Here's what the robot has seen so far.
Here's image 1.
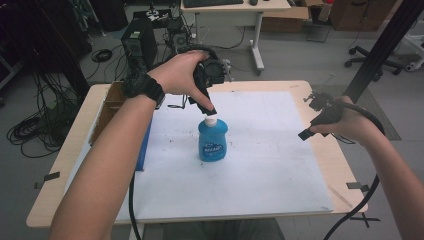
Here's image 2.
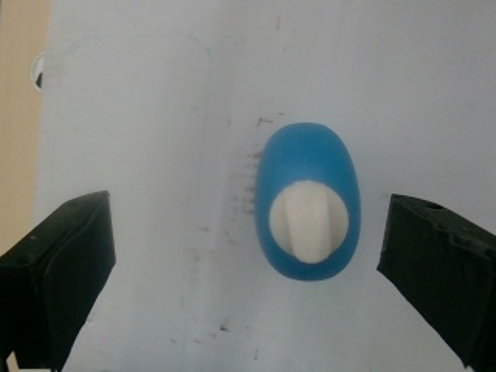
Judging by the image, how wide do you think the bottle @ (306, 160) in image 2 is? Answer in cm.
5.0
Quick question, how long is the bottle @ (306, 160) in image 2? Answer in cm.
8.3
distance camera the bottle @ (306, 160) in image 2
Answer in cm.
16.1
